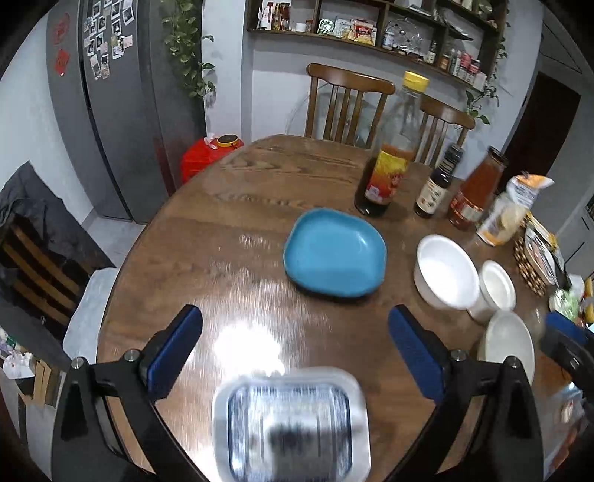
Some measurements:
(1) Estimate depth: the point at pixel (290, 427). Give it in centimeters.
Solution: 17.3
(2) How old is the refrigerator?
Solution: Can't tell from the photo.
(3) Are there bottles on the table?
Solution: Yes, there are bottles on the table.
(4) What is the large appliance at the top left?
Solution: It is a grey refrigerator.
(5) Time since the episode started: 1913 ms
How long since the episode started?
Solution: It has been 1913 ms since the episode started.
